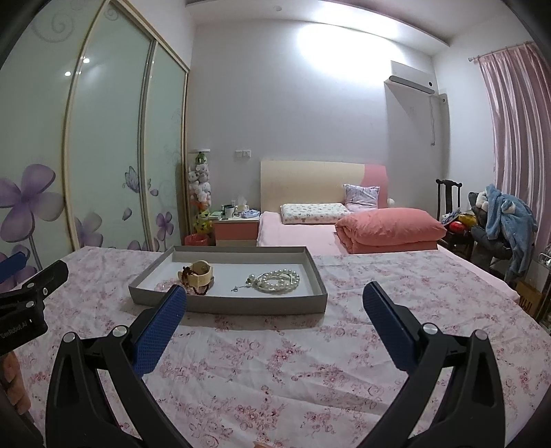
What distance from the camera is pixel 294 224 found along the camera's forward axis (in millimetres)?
1934

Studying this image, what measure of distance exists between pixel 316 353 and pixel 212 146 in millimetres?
2409

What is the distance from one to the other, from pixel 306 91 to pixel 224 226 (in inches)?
70.78

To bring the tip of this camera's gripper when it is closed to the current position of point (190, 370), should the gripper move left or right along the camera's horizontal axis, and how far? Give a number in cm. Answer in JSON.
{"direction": "left", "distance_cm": 9.9}

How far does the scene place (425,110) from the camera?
2156mm

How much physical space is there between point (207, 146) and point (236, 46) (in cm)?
141.0

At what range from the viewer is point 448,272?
38.1 centimetres

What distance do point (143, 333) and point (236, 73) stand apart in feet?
8.997

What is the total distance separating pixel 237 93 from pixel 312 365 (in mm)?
2591

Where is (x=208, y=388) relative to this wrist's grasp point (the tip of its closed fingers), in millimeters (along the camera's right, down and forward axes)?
(-72, 139, 39)

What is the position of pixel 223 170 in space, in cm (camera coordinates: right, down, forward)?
(-58.7, -60.9, 231.9)

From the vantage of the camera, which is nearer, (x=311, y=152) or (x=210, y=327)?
(x=210, y=327)

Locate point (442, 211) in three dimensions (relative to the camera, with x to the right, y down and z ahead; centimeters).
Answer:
(207.7, -15.3, 205.0)

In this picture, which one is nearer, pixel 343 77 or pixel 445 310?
pixel 445 310

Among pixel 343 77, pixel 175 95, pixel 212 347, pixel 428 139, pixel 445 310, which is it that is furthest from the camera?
pixel 428 139

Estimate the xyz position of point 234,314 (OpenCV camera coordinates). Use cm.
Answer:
(-6.3, 13.8, 30.1)

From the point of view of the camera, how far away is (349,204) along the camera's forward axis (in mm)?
2229

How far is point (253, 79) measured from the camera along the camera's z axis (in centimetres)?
207.7

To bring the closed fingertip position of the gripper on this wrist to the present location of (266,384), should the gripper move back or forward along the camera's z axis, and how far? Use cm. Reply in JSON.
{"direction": "forward", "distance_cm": 5.1}

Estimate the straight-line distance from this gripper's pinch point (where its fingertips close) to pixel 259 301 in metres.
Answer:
0.182

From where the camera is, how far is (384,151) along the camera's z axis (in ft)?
7.544

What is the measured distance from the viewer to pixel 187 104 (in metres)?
2.115

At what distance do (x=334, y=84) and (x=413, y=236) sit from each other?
6.629 feet

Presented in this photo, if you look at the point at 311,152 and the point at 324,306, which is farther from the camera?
the point at 311,152

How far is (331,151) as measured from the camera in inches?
90.41

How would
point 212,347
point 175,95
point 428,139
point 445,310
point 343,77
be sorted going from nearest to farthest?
point 212,347
point 445,310
point 175,95
point 343,77
point 428,139

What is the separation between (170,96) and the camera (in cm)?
171.7
